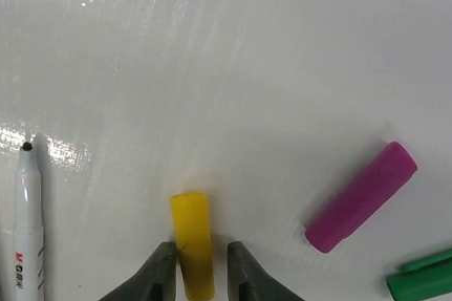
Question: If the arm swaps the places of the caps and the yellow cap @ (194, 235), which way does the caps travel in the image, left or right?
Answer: left

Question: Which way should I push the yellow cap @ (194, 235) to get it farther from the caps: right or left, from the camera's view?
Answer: left

